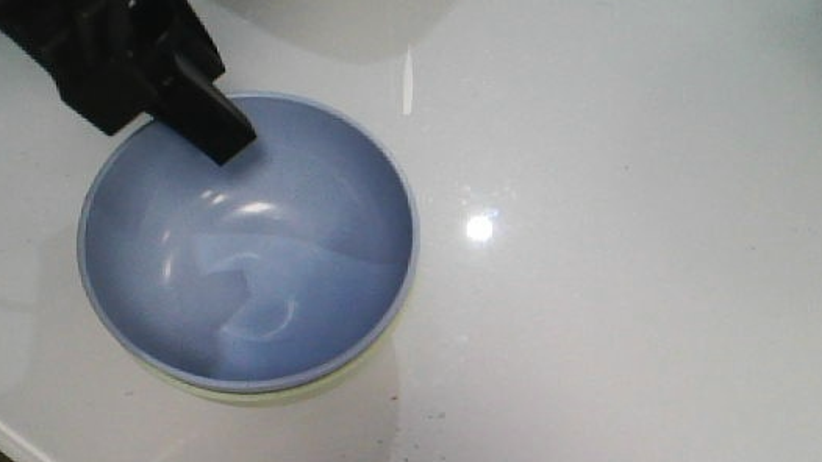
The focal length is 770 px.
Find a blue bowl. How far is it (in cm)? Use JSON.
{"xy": [249, 275], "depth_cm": 36.5}
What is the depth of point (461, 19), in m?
0.451
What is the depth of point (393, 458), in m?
0.344
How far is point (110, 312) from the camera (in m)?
0.298
